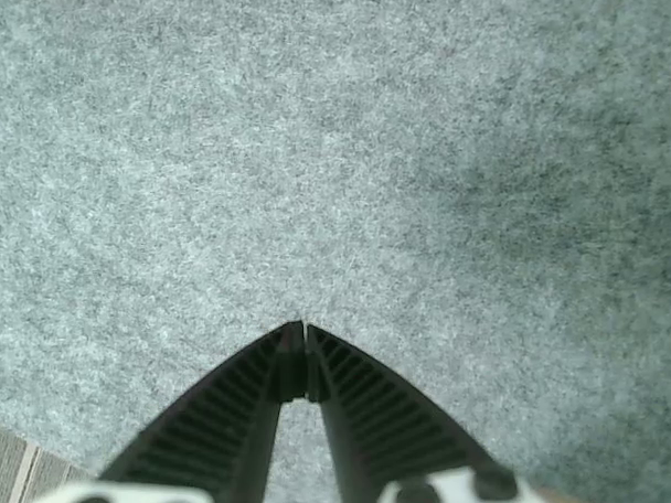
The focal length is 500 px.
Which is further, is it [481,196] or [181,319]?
[181,319]

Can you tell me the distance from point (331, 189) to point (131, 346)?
0.119 meters

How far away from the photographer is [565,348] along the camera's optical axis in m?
0.204

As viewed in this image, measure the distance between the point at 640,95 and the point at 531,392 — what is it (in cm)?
12.3

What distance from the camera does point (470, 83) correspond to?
0.195 metres

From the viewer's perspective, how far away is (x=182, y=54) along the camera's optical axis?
8.25 inches

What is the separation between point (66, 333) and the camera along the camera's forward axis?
23.6 cm

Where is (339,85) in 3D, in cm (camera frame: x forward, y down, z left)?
(20.2, -6.7, -0.2)

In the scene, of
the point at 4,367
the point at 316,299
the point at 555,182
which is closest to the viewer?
the point at 555,182

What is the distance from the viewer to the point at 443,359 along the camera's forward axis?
21.2 centimetres

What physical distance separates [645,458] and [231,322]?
0.602 ft

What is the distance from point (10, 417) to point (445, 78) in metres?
0.258

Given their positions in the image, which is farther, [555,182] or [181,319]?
[181,319]

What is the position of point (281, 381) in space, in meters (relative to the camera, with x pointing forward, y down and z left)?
(0.117, 0.031, 0.013)

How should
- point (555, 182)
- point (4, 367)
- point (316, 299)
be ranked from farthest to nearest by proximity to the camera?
point (4, 367) > point (316, 299) > point (555, 182)

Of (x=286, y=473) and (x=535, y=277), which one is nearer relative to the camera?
(x=535, y=277)

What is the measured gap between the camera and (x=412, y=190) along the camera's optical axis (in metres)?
0.204

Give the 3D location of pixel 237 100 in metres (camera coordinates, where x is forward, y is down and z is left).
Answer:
(0.209, -0.063, 0.041)

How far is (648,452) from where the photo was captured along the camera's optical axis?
20.6 cm

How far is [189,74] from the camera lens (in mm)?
210

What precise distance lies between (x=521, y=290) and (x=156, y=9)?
0.626 feet

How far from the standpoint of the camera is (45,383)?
24.1 cm

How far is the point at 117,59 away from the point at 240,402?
176mm
